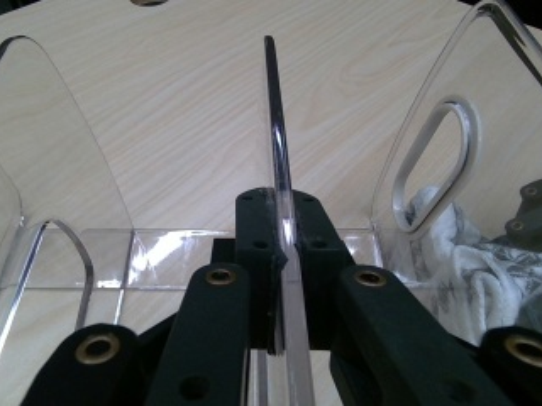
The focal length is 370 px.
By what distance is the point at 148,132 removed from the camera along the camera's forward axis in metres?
0.29

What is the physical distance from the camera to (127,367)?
0.182ft

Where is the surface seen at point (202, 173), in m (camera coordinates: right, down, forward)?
(-0.051, -0.022, 0.267)

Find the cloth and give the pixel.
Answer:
(461, 257)

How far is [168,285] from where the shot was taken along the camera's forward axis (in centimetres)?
21.7

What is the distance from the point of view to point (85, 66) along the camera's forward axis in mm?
337

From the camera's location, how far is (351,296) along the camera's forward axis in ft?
0.23

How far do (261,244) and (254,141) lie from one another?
0.21 metres

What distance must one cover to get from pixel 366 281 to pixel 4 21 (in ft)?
1.60

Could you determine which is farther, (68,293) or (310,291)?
(68,293)

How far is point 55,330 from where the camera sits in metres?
0.19

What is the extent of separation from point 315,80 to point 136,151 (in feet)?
0.57

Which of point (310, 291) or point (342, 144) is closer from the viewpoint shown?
point (310, 291)

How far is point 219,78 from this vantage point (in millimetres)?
336

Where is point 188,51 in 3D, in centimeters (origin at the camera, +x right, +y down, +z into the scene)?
(-8.2, -15.1, 36.0)

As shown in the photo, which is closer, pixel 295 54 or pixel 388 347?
pixel 388 347

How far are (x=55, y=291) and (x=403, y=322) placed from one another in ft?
0.68

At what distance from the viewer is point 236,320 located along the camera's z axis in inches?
2.42
